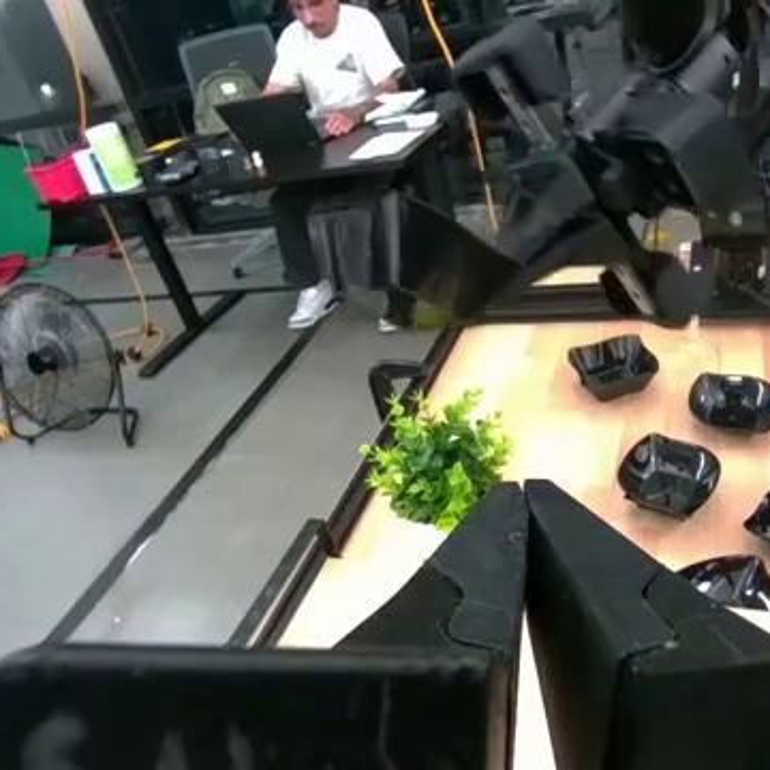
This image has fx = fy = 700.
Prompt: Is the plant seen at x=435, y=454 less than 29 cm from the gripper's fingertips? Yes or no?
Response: no

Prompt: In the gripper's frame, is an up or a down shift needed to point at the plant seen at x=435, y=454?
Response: down

